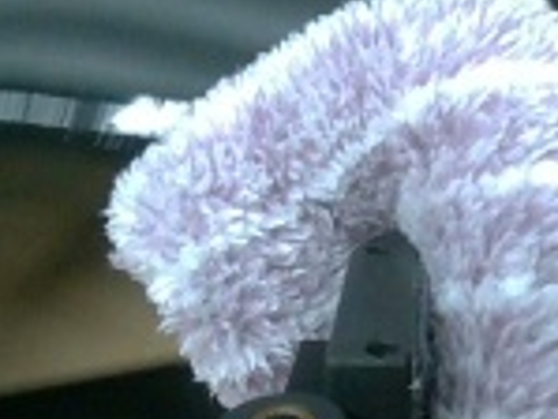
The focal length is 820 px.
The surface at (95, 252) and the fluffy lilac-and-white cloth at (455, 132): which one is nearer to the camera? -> fluffy lilac-and-white cloth at (455, 132)
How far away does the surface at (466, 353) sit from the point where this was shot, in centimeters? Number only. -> 8.5
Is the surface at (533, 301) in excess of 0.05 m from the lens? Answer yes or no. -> yes
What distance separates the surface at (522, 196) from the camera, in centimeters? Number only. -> 8.7
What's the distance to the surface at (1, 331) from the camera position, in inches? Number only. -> 10.5
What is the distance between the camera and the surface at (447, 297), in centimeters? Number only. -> 8.8
